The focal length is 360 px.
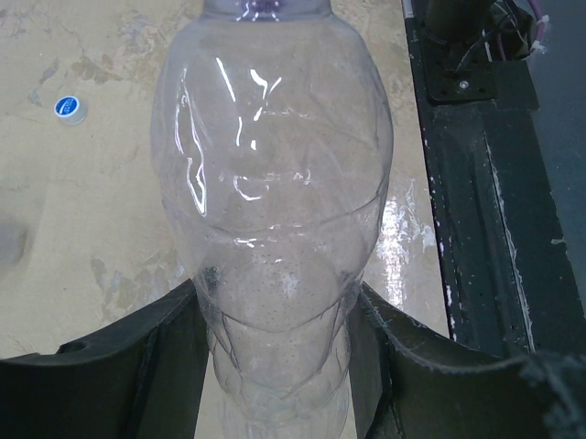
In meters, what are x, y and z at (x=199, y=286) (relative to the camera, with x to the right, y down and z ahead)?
(-0.035, 0.022, 0.124)

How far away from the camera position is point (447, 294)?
12.47 inches

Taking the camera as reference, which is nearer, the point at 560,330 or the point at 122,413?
the point at 122,413

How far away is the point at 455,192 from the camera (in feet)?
1.140

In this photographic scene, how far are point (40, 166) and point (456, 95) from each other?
462mm

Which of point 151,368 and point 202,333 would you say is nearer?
point 151,368

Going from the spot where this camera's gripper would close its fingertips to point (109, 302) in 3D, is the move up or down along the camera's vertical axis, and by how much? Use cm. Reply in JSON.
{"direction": "down", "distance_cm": 5.1}

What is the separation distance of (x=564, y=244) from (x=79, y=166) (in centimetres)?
49.4

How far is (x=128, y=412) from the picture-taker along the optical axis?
0.228ft

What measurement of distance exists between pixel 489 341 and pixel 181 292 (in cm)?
28.2

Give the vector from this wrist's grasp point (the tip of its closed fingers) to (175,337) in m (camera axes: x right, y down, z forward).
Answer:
(-0.025, 0.007, -0.053)

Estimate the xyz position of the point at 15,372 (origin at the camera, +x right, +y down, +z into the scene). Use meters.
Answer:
(-0.033, 0.018, 0.041)

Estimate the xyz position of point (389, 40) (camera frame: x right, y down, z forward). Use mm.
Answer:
(108, -217, 422)

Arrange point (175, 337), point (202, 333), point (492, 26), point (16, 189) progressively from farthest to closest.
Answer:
1. point (492, 26)
2. point (16, 189)
3. point (202, 333)
4. point (175, 337)

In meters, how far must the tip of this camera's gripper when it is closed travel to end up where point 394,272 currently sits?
0.205

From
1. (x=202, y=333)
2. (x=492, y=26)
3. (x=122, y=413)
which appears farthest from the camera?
(x=492, y=26)

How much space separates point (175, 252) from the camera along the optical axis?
348mm

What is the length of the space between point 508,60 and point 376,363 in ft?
1.418

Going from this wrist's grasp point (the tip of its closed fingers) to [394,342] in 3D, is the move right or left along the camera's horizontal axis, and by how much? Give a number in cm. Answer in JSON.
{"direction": "right", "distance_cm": 3.0}

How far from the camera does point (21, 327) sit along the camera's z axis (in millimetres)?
332

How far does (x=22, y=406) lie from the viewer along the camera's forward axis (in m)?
0.047

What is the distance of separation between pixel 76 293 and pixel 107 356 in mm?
330

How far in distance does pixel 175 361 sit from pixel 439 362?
68 mm

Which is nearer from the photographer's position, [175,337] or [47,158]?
[175,337]

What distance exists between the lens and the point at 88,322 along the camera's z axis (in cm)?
33.0

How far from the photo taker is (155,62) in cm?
43.3

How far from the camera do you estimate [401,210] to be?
34.8 centimetres
